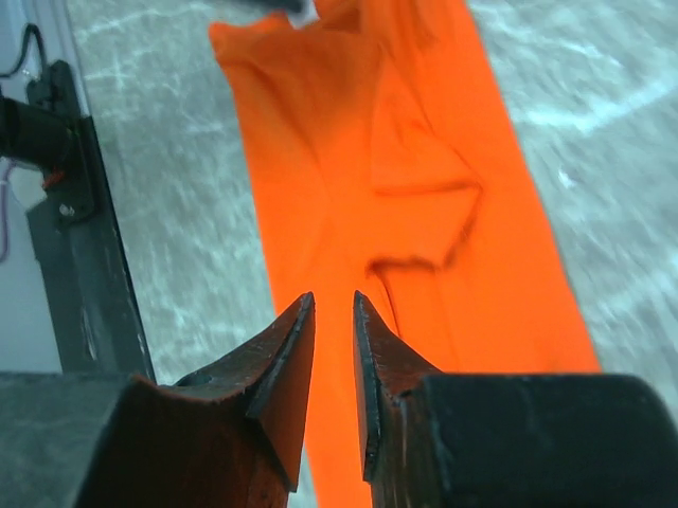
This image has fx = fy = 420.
* **sensor-to-orange cloth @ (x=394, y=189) distance:** 32.3 cm.
* **the orange cloth horizontal side vs hand:** Right.
